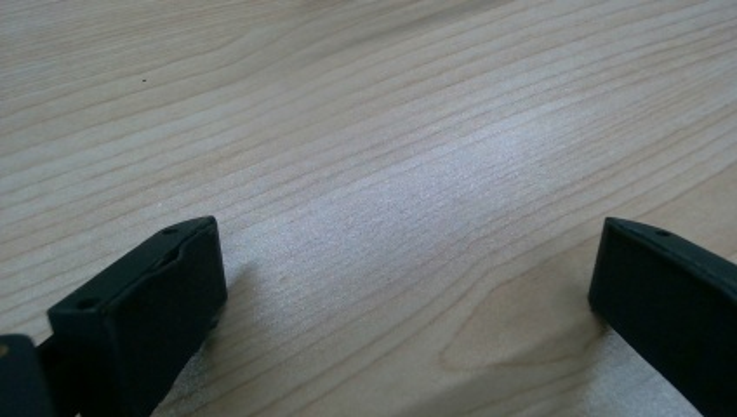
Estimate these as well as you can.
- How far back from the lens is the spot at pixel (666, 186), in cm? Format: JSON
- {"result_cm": 11.1}
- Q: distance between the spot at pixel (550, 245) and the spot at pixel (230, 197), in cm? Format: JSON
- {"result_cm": 9.1}
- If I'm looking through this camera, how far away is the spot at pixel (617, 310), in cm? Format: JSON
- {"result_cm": 7.7}
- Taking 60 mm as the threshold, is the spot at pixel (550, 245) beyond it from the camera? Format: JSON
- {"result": true}
